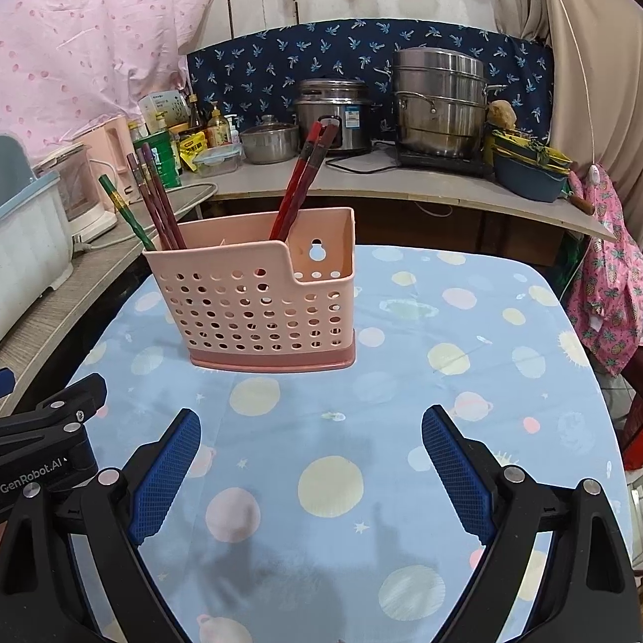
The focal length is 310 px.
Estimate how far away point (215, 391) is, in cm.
30.4
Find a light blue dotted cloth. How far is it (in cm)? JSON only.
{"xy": [311, 522], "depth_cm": 20.4}
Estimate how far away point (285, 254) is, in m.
0.225
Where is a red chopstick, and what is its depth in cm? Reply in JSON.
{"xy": [281, 214], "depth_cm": 25.8}
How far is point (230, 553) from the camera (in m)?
0.187
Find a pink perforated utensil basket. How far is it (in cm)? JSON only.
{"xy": [253, 304], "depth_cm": 26.1}
